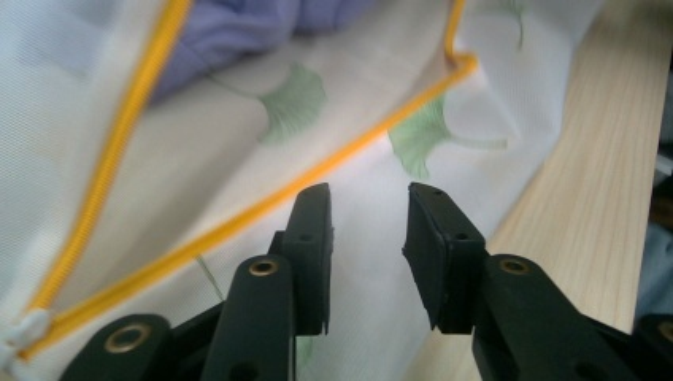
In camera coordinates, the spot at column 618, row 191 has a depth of 178 mm.
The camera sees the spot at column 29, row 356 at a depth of 100 mm.
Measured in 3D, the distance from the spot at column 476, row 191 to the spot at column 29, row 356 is 177 mm.
